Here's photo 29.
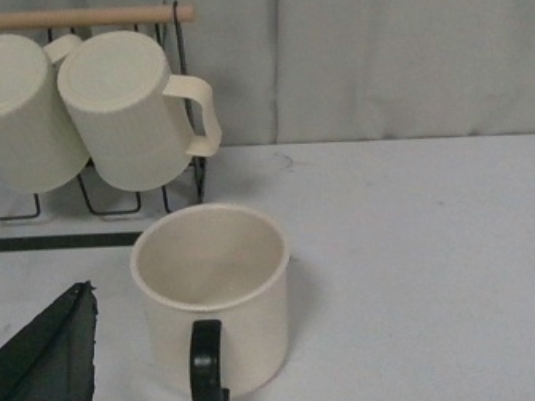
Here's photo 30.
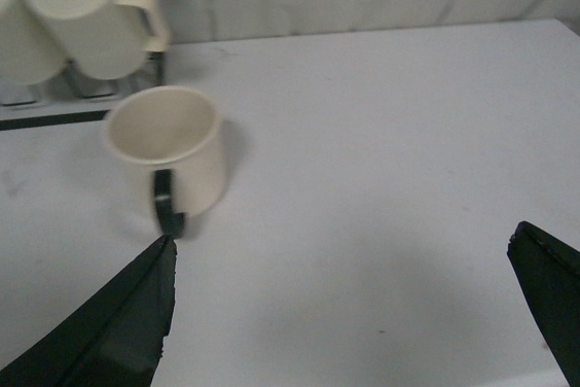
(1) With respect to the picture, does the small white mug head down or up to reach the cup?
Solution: down
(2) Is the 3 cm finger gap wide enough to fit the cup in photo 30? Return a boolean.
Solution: false
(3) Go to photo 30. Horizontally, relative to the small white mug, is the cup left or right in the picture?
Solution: right
